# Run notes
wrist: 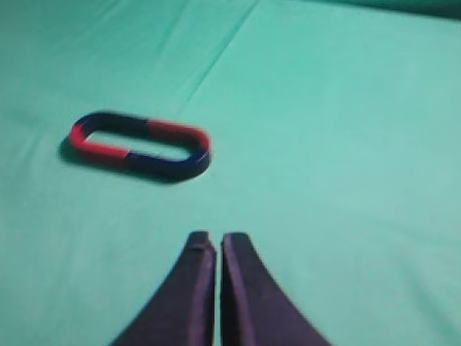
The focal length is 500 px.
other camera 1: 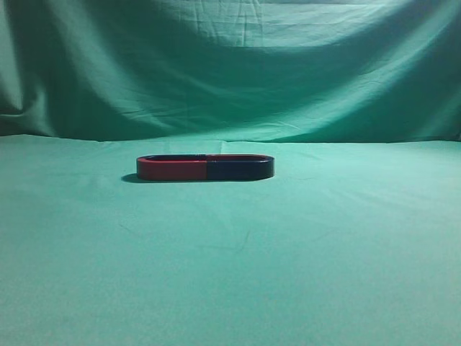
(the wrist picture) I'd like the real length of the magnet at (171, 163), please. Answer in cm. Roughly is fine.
16 centimetres
